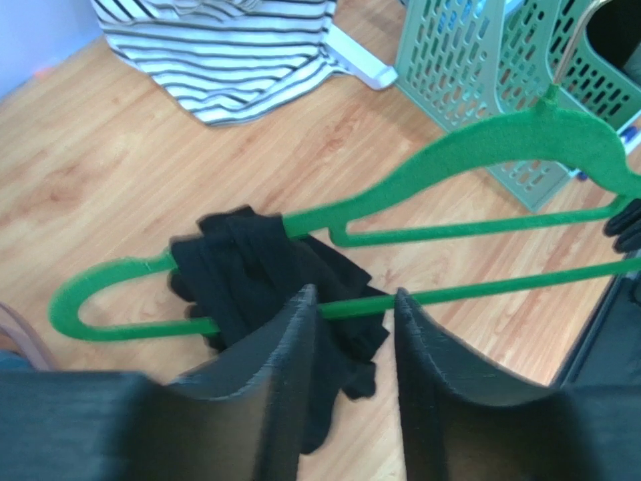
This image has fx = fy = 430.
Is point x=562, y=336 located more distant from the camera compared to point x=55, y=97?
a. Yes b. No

b. No

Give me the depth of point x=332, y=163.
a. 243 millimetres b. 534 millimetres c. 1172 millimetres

b. 534 millimetres

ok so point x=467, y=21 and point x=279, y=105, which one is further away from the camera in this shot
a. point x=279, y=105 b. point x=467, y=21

a. point x=279, y=105

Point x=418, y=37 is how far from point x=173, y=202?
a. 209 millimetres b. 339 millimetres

b. 339 millimetres

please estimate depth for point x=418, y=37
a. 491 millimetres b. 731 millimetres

a. 491 millimetres

